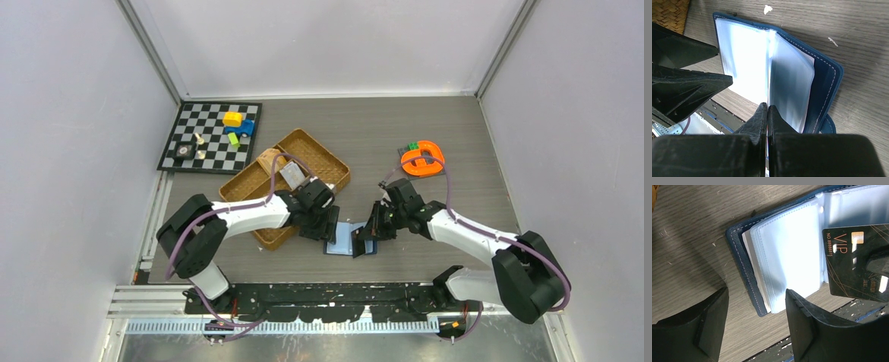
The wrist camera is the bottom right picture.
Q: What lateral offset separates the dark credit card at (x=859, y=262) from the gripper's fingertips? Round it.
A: 9 centimetres to the right
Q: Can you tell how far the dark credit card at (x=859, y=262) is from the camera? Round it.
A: 14 centimetres
